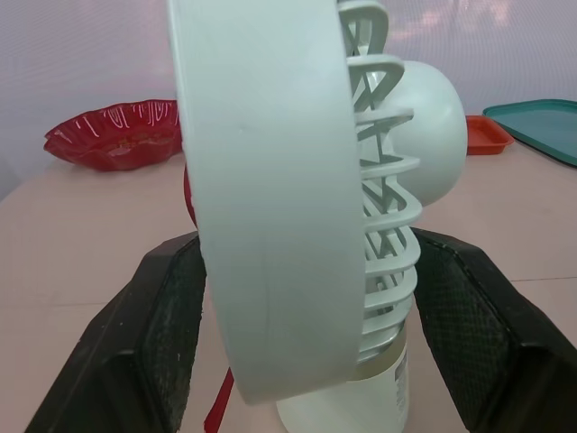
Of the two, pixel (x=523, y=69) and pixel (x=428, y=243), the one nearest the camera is pixel (x=428, y=243).
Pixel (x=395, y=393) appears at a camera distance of 6.7 in.
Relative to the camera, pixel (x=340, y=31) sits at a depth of 2.4 in.
